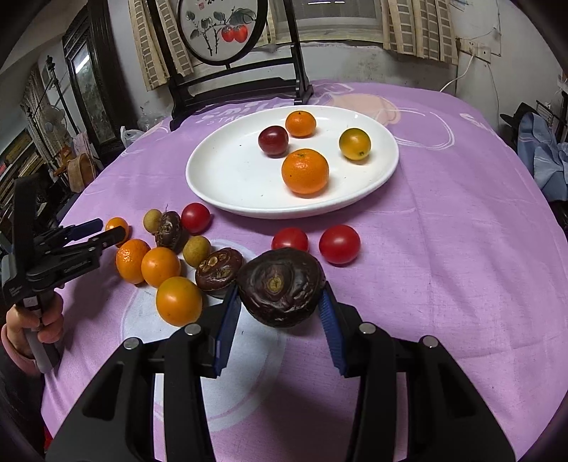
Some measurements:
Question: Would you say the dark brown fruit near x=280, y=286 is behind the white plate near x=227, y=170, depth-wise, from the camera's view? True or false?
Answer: False.

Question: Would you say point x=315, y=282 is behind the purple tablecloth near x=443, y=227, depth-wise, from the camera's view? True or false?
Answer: False.

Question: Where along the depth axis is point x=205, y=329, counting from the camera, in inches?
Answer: 3 in.

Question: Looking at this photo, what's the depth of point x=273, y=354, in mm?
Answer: 130 mm.

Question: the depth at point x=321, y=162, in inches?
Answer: 8 in.

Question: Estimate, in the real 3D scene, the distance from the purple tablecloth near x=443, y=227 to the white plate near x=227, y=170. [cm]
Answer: 25 cm.

